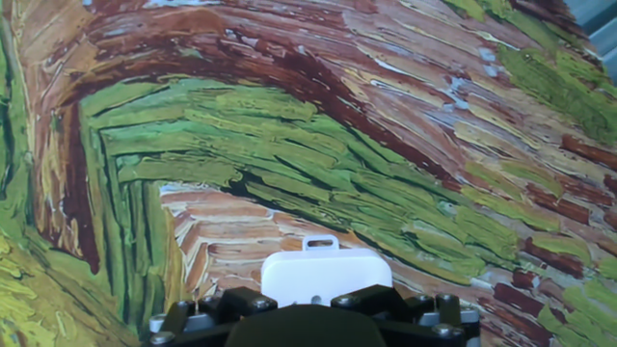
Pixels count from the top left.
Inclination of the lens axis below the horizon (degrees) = 85
